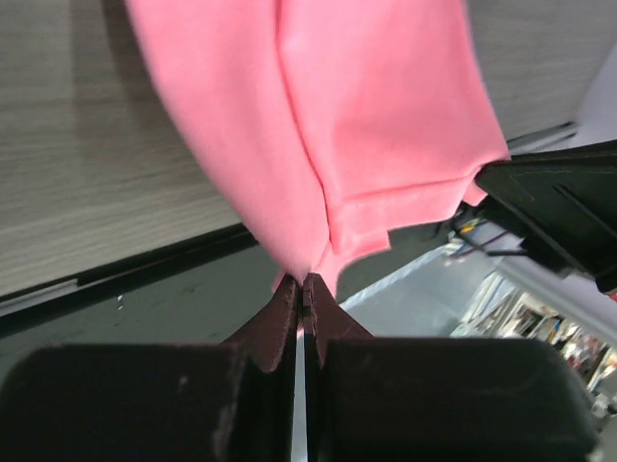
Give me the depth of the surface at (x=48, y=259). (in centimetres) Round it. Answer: 16 cm
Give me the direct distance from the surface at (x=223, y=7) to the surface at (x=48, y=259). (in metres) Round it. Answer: 0.12 m
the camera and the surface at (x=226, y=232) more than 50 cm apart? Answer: No
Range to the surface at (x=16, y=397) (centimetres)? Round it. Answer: 3 cm
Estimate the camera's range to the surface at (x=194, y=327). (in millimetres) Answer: 238 mm
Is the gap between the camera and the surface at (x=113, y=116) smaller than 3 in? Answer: No
